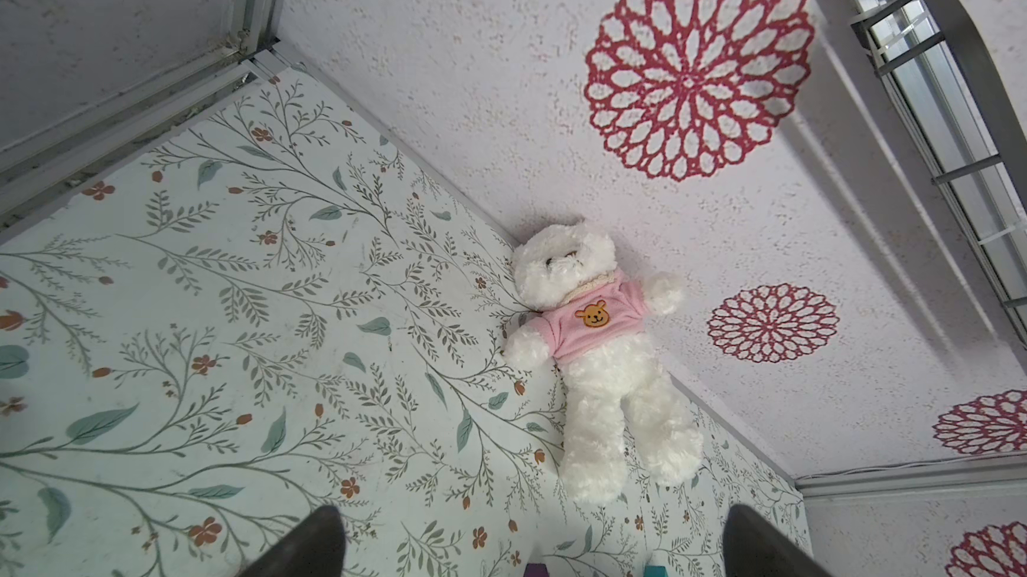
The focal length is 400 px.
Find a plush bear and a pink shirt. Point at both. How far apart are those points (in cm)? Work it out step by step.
Plush bear: pixel (573, 282), depth ≈ 46.1 cm
Pink shirt: pixel (604, 314), depth ≈ 46.1 cm
Gap across the image ≈ 5.0 cm
Depth gap = 46.1 − 46.1 = 0.0 cm
Distance = √(gap across the image² + depth gap²) = √(5.0² + 0.0²) = 5.0 cm
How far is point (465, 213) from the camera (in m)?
0.505
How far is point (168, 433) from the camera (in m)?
0.260
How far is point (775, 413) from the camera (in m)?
0.721
